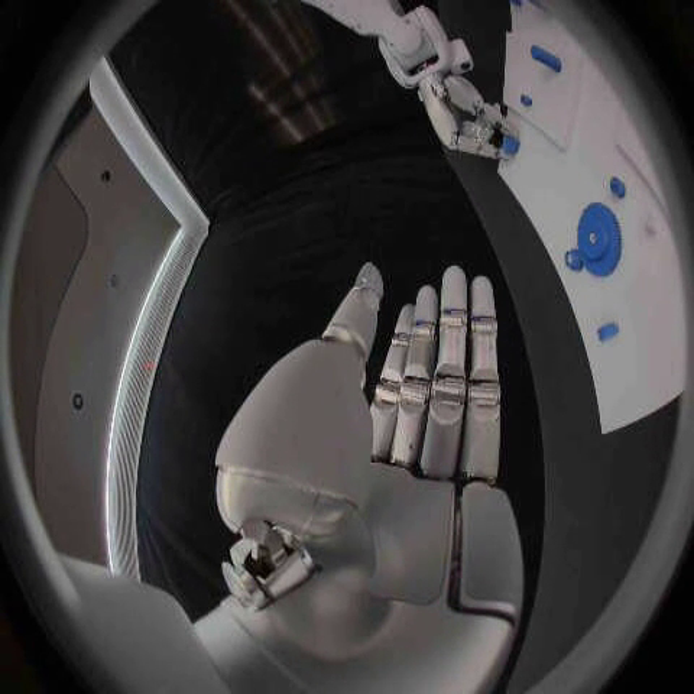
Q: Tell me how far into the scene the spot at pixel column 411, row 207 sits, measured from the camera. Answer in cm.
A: 85 centimeters
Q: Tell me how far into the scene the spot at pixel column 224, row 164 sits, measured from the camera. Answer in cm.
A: 104 centimeters
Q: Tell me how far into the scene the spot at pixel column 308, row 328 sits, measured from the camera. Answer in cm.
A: 75 centimeters
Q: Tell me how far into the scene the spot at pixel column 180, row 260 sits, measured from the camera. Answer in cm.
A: 109 centimeters
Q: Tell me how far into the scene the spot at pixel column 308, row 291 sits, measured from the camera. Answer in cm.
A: 81 centimeters
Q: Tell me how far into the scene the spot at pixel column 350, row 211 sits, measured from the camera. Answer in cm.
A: 94 centimeters
